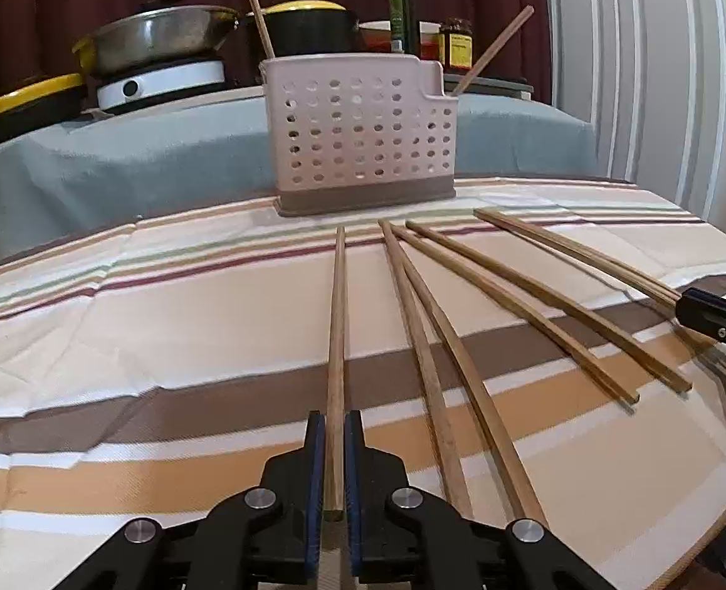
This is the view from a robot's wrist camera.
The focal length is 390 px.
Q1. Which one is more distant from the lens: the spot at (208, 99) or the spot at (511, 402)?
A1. spot at (208, 99)

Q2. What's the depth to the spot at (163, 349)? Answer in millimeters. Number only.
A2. 181

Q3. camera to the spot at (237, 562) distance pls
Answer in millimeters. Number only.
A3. 51

